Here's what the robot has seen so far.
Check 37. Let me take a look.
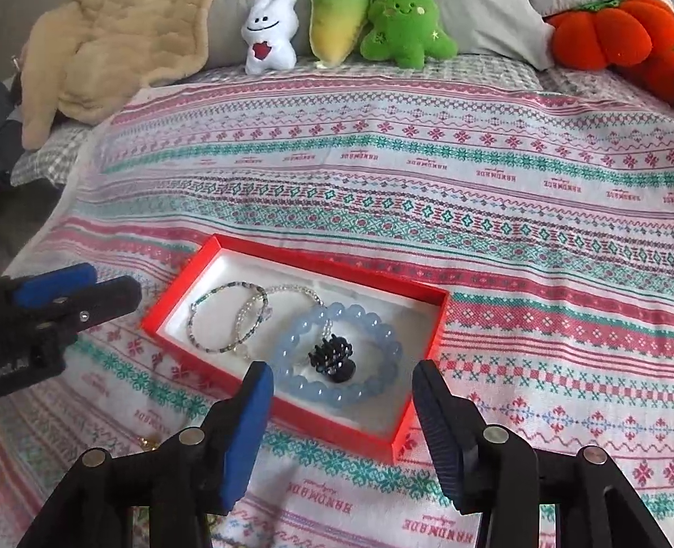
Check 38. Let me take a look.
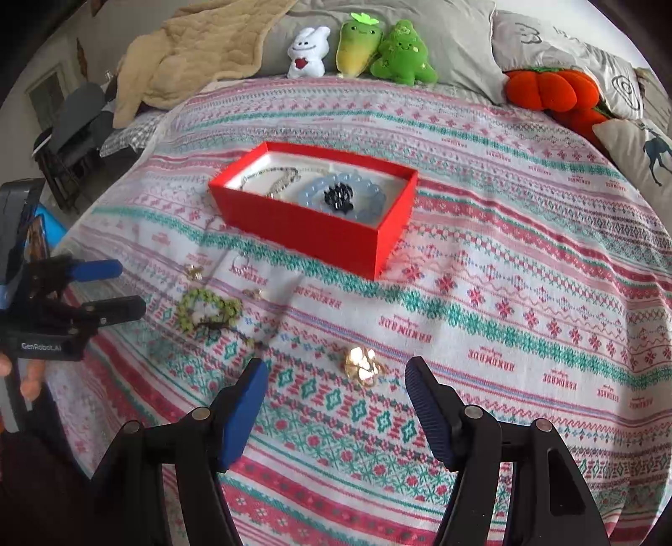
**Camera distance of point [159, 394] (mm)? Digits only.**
155

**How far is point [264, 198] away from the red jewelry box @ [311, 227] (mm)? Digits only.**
46

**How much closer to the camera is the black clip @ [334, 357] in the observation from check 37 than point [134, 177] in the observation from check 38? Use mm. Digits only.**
170

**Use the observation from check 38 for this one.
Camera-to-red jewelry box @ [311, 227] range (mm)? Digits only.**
192

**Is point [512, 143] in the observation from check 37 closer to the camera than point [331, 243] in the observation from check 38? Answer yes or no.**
No.

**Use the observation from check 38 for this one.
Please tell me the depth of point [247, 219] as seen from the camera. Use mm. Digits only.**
231

